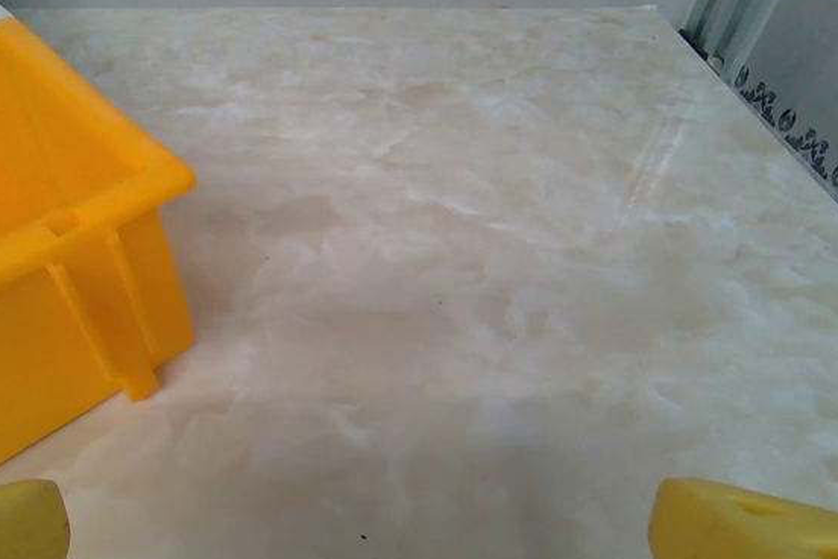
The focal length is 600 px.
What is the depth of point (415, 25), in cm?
39.8
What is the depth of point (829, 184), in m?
0.364
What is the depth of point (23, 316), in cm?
14.7
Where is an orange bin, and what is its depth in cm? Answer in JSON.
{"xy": [28, 300], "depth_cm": 14.5}
